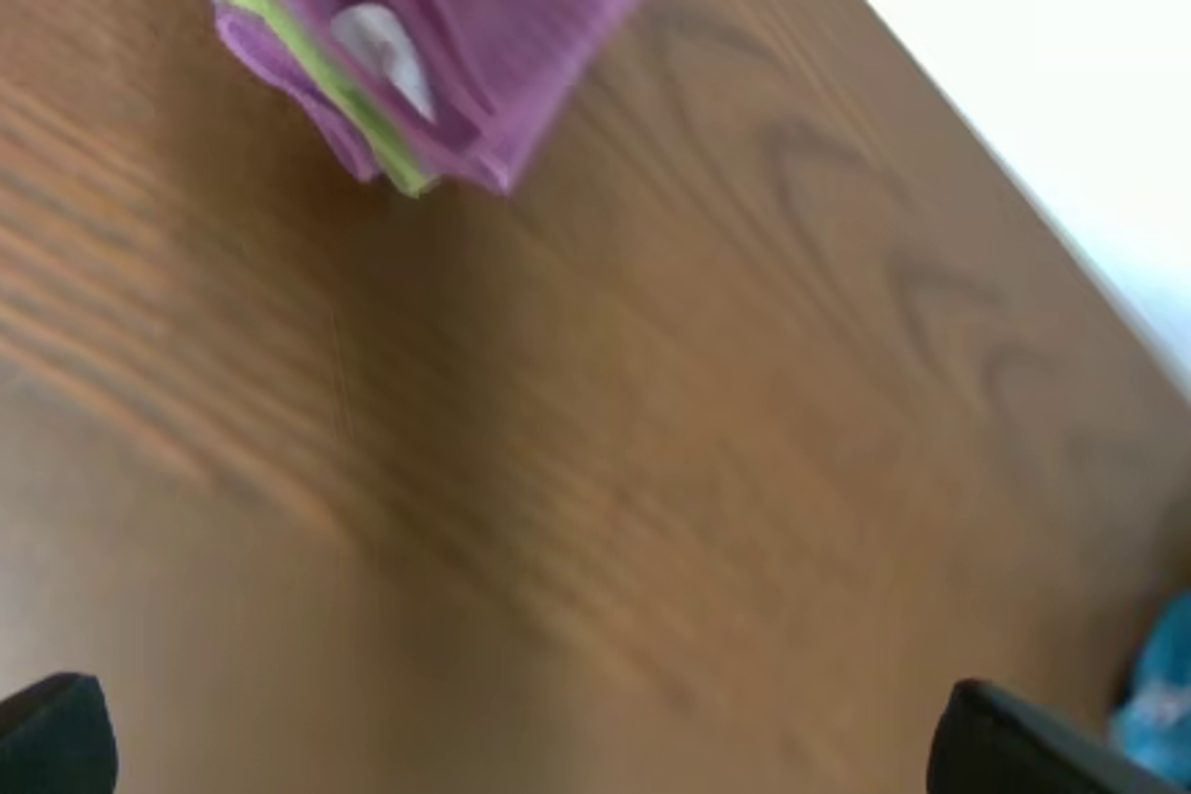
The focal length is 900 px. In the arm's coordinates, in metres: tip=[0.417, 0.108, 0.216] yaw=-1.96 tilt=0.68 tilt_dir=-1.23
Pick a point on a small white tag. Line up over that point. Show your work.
Small white tag: pixel (370, 31)
Going straight down, the gripper lands at: (144, 495)
Offset right in the picture ≈ 0.045 m
Offset up in the picture ≈ 0.133 m
Picture right, in the arm's axes = (cos(yaw), sin(yaw)) = (cos(-1.96), sin(-1.96)) = (-0.379, -0.925)
Picture up, in the arm's axes = (-sin(yaw), cos(yaw)) = (0.925, -0.379)
Move = offset right × picture right + offset up × picture up = 0.045 × (-0.379, -0.925) + 0.133 × (0.925, -0.379) = (0.106, -0.092) m
Goal = tip + move = (0.417, 0.108) + (0.106, -0.092) = (0.523, 0.016) m
Distance to move = √(0.106² + (-0.092)²) = 0.140 m
Lined up before the move (within 0.02 m)? 0.140 ≥ 0.02, so no
